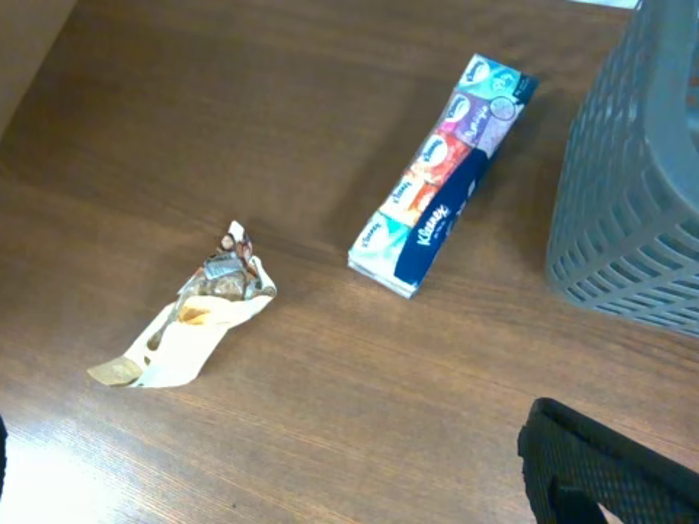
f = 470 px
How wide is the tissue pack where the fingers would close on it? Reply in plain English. Around 6.6 cm, I'd say.
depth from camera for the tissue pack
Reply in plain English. I'd say 46.8 cm.
